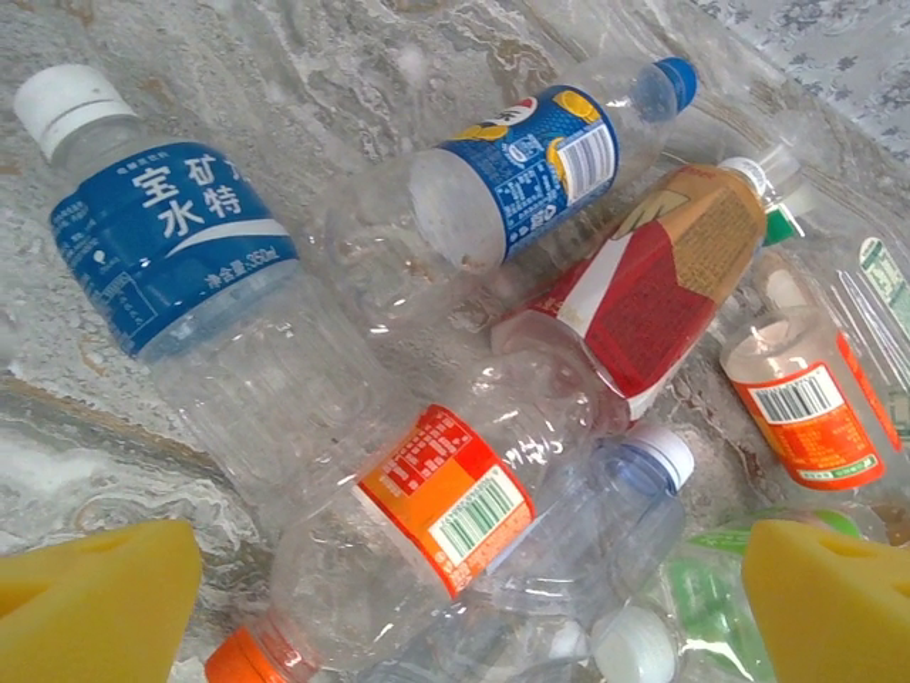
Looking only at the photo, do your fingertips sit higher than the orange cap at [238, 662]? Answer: yes
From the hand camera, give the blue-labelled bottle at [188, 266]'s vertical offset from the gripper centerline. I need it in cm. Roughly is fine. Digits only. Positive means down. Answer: -2
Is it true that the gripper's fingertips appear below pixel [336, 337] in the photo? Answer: yes
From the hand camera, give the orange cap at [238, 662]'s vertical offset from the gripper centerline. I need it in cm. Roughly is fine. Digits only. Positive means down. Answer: +9
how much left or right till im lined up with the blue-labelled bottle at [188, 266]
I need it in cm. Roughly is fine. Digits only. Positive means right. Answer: -8
